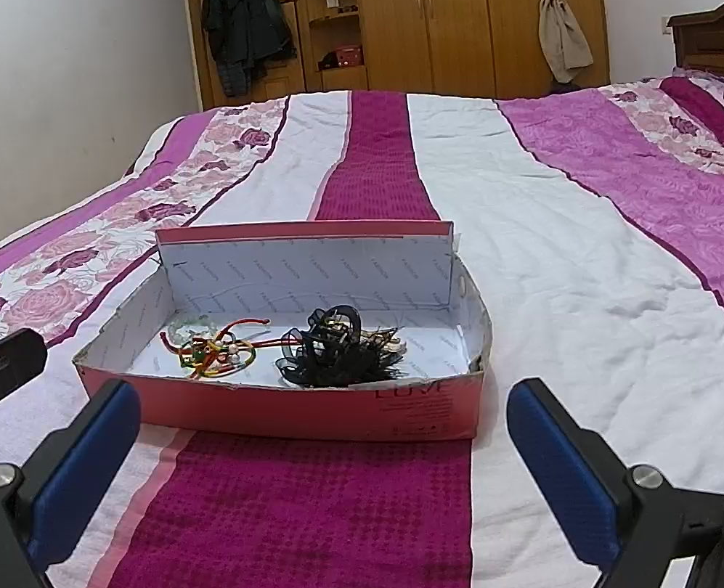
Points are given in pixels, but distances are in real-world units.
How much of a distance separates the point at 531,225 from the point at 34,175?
2.046m

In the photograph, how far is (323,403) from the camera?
24.0 cm

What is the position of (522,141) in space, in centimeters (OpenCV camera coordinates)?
(40.8, -37.0, 101.7)

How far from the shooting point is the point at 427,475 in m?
0.230

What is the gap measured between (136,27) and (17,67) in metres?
1.065

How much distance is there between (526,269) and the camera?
0.427 metres

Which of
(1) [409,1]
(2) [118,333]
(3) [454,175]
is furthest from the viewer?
(1) [409,1]

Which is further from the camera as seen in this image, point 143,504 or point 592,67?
point 592,67

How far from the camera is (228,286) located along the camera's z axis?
0.397 meters

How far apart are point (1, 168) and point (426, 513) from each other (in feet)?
6.682

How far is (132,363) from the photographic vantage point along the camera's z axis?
0.331 m

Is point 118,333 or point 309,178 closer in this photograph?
point 118,333

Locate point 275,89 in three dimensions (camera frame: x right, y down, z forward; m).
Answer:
(-0.621, -1.502, 2.989)

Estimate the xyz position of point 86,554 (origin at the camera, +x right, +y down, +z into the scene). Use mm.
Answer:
(-143, 147, 176)

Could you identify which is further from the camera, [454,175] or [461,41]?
[461,41]

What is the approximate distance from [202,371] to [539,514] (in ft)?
0.823

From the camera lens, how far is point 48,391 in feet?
0.953

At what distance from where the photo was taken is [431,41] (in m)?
2.297

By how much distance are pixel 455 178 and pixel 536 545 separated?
26.46 inches

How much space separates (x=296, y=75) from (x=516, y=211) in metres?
2.839

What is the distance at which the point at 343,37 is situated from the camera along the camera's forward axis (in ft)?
8.947

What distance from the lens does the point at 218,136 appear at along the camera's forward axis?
1.210 m

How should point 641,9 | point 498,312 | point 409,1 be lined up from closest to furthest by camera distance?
point 498,312, point 641,9, point 409,1
